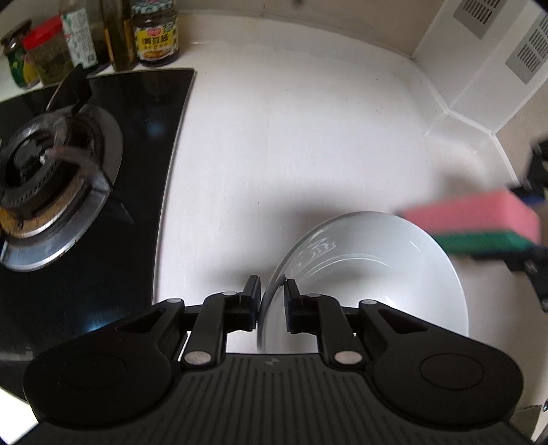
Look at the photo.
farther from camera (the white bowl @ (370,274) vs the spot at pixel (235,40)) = the spot at pixel (235,40)
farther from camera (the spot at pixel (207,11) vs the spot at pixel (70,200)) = the spot at pixel (207,11)
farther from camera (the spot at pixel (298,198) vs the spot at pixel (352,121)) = the spot at pixel (352,121)
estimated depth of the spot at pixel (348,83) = 339 mm
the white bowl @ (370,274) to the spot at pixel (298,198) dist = 98 mm
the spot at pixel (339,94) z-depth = 321 mm
